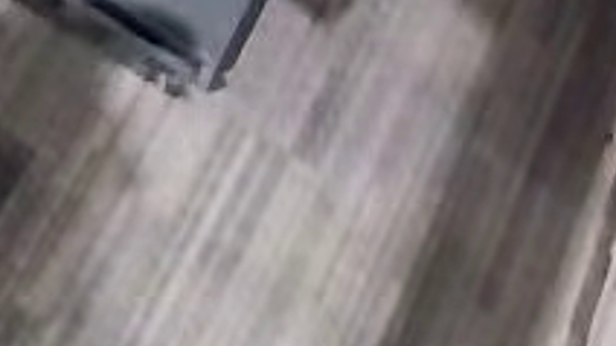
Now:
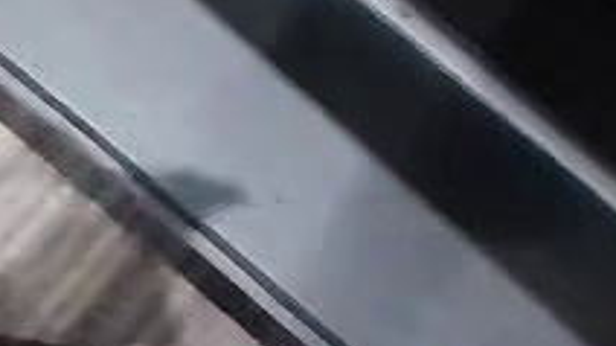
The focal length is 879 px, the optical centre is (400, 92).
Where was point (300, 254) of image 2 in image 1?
out of view
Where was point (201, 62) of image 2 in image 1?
out of view
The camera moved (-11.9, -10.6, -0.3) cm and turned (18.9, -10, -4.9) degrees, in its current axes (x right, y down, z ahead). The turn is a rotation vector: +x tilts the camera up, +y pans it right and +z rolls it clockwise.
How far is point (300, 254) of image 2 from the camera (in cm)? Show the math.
Same point in image 1: out of view, so can't triangulate
Estimated depth ≈ 46.3 cm
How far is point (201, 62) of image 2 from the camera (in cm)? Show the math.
Same point in image 1: out of view, so can't triangulate
Estimated depth ≈ 46.9 cm
